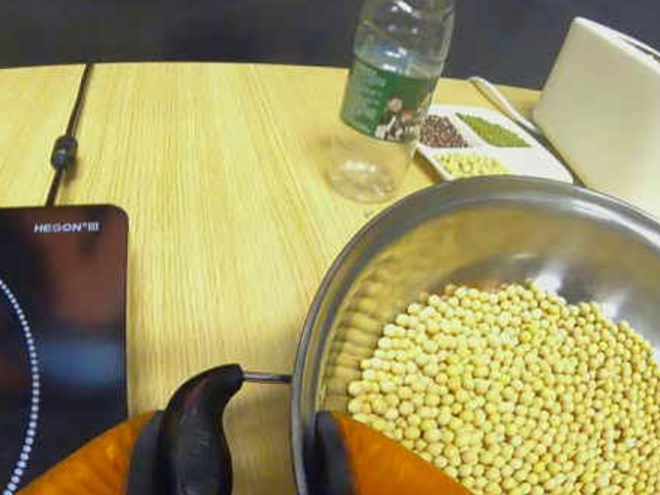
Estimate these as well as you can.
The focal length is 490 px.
From this vantage point, how far off is pixel column 198, row 156? Use a full sentence.
The camera is separated from pixel column 198, row 156 by 37.1 centimeters.
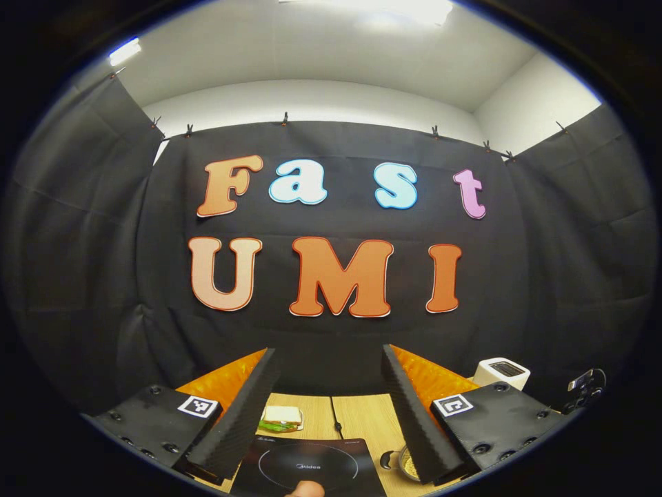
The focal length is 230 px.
From this vantage point, how far off is pixel column 209, row 206? Use a full sentence.
The camera is separated from pixel column 209, row 206 by 80.8 centimeters.
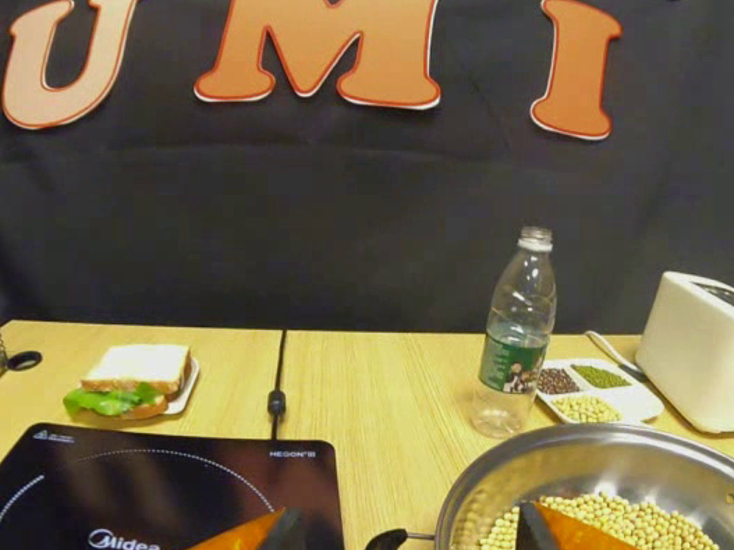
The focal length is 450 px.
From this vantage point, how far off is pixel column 595, row 460? Use a full sentence.
The camera is separated from pixel column 595, row 460 by 28.9 centimeters.
